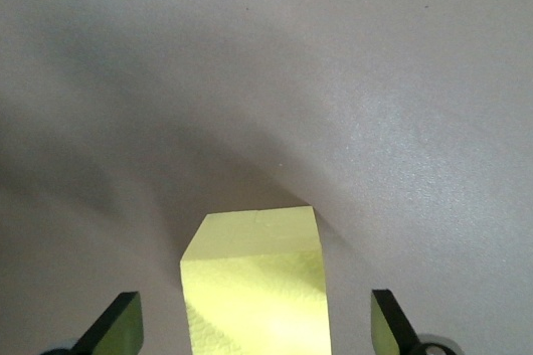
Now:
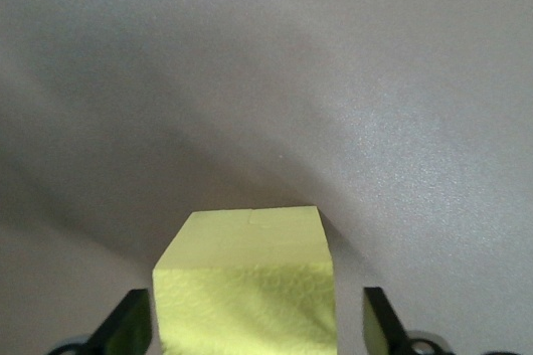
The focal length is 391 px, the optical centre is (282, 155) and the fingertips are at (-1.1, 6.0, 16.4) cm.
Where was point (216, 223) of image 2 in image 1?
[228, 223]
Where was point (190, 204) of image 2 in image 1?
[199, 200]
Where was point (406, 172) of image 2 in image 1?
[388, 175]
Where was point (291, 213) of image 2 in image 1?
[290, 213]
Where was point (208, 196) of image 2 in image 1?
[216, 195]
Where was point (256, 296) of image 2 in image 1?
[262, 280]
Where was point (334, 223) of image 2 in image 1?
[327, 220]
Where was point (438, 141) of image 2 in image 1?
[414, 147]
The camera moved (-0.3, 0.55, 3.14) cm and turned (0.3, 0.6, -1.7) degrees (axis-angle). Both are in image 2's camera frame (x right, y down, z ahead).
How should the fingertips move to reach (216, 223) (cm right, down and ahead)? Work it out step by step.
In image 1: (228, 223)
Lens distortion: small
With the camera's turn undone = (228, 223) rotated by (-0.3, -0.6, 1.7) degrees = (222, 224)
Shift in x = 222 - 216 = 6 px, too small to triangulate
Depth ~ 16.6 cm
Right of the camera = (x - centre x) * depth / focal length = (216 - 282) * 16.6 / 391 = -2.8 cm
Down from the camera = (y - centre y) * depth / focal length = (223 - 155) * 16.6 / 391 = 2.9 cm
From the fingertips = (right, down, depth) - fingertips = (-2.8, 2.9, 16.6) - (-1.1, 6.0, 16.4) = (-1.7, -3.1, 0.2) cm
Between the fingers? no
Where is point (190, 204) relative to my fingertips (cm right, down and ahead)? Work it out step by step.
In image 1: (199, 200)
Lens distortion: small
With the camera's turn undone = (199, 200) rotated by (-0.3, -0.6, 1.7) degrees = (193, 200)
Shift in y = 200 - 204 = -4 px, too small to triangulate
Depth ~ 18.5 cm
Right of the camera = (x - centre x) * depth / focal length = (190 - 282) * 18.5 / 391 = -4.4 cm
Down from the camera = (y - centre y) * depth / focal length = (204 - 155) * 18.5 / 391 = 2.3 cm
From the fingertips = (right, down, depth) - fingertips = (-4.4, 2.3, 18.5) - (-1.1, 6.0, 16.4) = (-3.3, -3.7, 2.1) cm
Between the fingers? no
